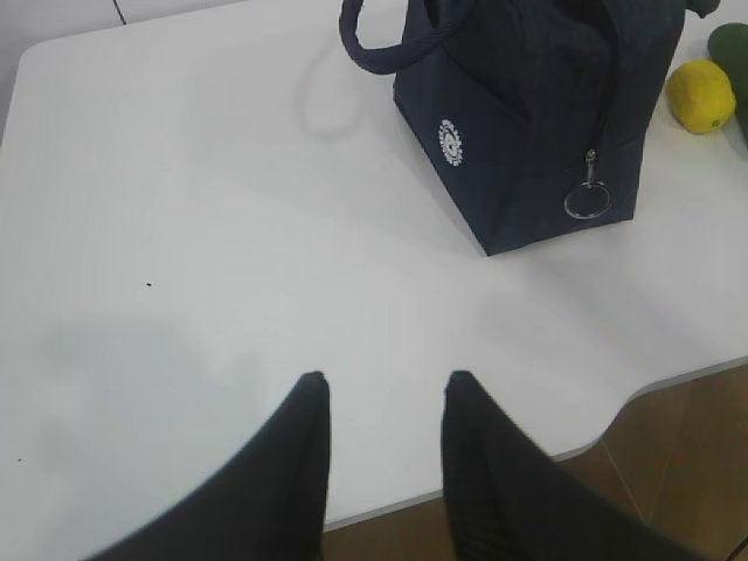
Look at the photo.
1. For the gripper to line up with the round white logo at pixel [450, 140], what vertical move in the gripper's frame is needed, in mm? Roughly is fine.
up 3
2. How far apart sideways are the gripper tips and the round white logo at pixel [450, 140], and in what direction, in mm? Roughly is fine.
right 53
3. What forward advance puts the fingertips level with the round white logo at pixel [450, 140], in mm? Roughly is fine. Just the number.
332
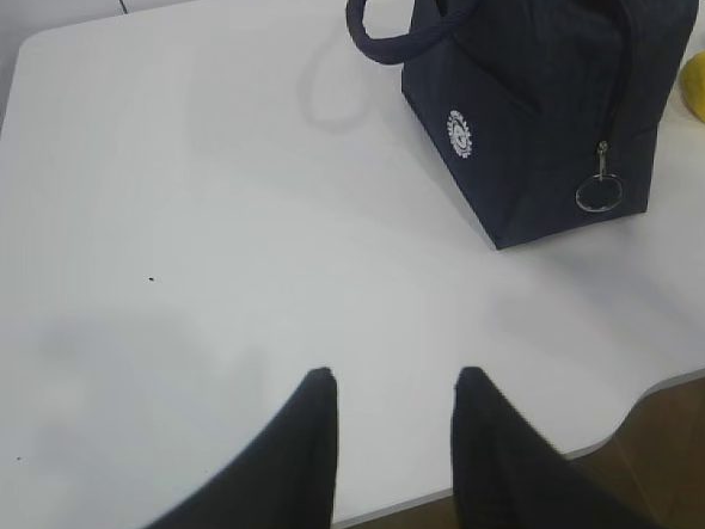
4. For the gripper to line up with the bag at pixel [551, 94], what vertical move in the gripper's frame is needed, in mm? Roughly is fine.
up 37
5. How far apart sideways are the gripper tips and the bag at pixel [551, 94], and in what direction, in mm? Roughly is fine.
right 92
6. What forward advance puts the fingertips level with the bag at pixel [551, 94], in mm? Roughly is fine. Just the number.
246
